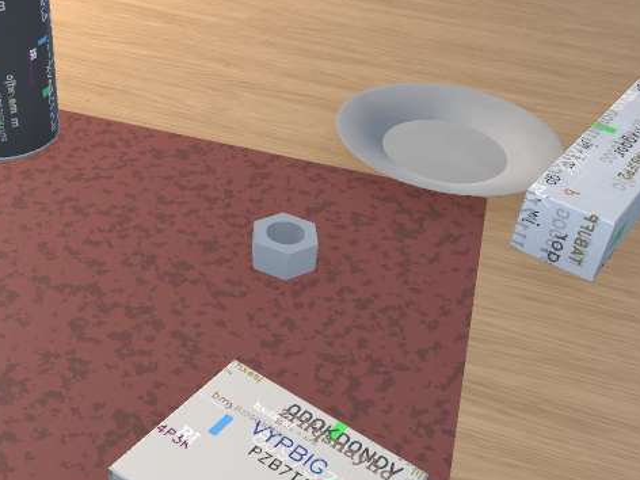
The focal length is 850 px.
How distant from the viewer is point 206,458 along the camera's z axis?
0.303 meters

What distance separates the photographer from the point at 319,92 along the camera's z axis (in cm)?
61.3

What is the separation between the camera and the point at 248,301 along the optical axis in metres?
0.420

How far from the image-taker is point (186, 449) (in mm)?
306

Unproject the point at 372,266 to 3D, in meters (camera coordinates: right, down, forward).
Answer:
(0.027, 0.014, 0.455)

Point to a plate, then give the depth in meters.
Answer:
(448, 138), 0.569 meters

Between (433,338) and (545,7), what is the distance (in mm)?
484

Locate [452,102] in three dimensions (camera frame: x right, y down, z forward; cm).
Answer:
(8.9, -9.4, 59.7)

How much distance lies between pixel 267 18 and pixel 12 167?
297 millimetres

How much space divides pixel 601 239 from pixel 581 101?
224 mm

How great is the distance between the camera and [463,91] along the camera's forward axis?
603 millimetres

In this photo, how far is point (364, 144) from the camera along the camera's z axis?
53.6 centimetres

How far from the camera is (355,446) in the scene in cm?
31.7

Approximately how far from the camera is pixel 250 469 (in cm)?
30.2
